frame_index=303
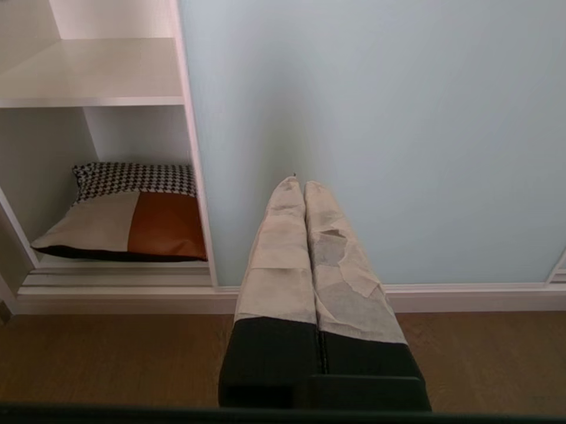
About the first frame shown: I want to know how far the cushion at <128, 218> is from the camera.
94.2 centimeters.
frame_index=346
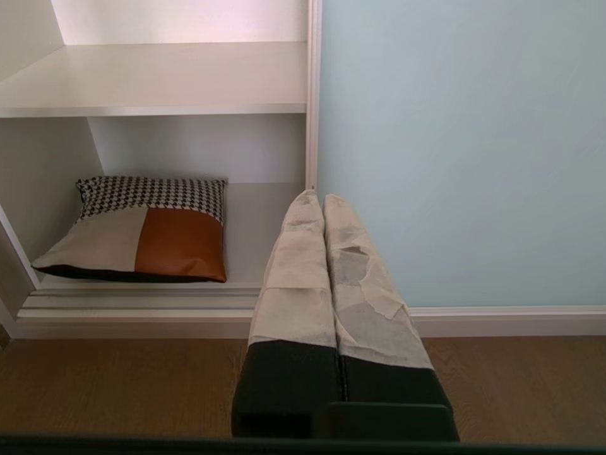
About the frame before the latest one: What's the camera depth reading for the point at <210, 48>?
59.7 centimeters.
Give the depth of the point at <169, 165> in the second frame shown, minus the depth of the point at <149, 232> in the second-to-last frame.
38.8 centimeters.
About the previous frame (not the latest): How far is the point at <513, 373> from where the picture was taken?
86.2 centimeters.
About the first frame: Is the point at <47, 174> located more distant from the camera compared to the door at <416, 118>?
Yes.
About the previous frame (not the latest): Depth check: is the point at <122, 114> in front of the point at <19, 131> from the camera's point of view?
No.
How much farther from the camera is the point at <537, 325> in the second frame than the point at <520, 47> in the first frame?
34.7 centimeters.
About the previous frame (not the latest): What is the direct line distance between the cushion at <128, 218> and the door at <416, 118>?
69.7 centimeters.
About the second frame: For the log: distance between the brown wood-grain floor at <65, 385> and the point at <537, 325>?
106.3 centimeters.
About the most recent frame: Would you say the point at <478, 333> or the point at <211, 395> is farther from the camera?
The point at <478, 333>.
